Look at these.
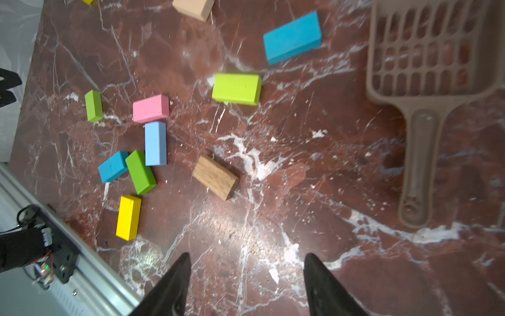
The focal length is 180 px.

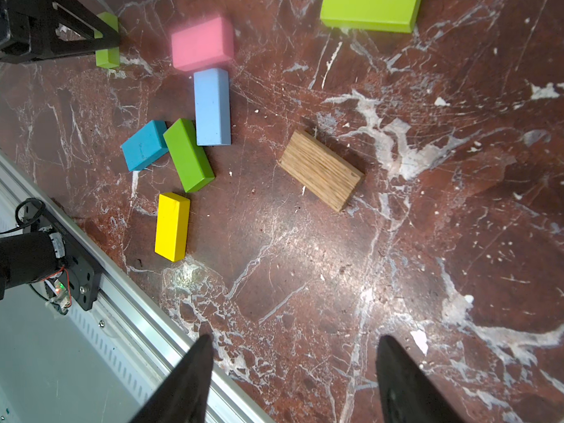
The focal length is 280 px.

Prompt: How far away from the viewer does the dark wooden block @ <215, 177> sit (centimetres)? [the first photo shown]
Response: 22.7 cm.

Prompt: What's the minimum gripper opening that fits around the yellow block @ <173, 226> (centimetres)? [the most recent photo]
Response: My estimate is 3.3 cm.

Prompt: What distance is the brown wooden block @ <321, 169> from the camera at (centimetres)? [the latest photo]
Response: I'd estimate 20.1 cm.

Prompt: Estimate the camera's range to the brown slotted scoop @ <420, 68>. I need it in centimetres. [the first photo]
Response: Roughly 16.6 cm.

